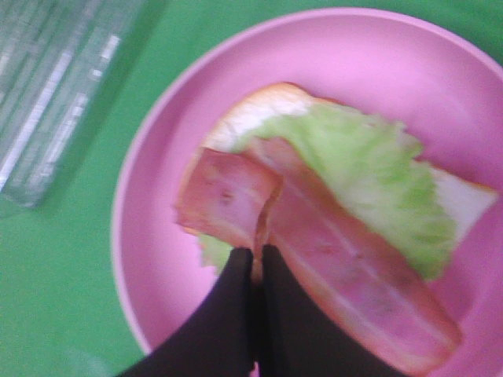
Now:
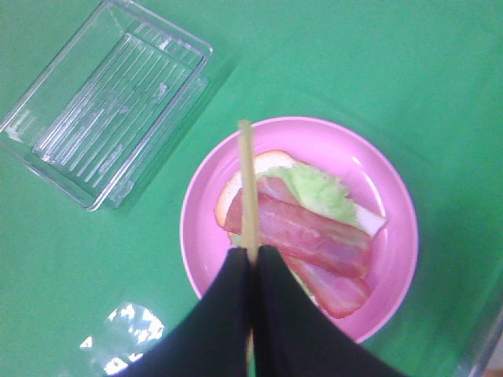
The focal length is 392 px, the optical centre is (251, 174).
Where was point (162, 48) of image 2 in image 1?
out of view
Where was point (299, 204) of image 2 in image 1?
[323, 183]
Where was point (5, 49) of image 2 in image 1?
out of view
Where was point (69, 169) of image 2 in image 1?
out of view
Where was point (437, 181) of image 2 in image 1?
out of view
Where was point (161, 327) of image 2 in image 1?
out of view
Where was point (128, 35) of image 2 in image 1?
out of view
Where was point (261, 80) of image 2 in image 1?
out of view
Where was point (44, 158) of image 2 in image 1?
out of view
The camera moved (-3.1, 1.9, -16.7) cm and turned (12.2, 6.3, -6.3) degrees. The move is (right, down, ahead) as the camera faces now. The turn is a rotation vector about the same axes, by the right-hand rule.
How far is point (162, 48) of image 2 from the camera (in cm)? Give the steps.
In image 1: out of view, so can't triangulate
Depth ≈ 43.7 cm
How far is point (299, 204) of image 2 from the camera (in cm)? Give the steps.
In image 1: (323, 183)
Lens distortion: small
Without the rotation = (323, 183) rotated by (-12.2, -6.3, 6.3) degrees = (274, 273)
Shift in y = 273 − 204 = 69 px
Pixels from centre = 273 − 174 = 99 px
Depth = (focal length × move down − pixels from centre × move ahead) ÷ shift = (392 × 1.9 − 99 × (-16.7)) ÷ 69 = (744.8 − (-1653.3)) ÷ 69 = 2398.1 ÷ 69 = 34.8 cm
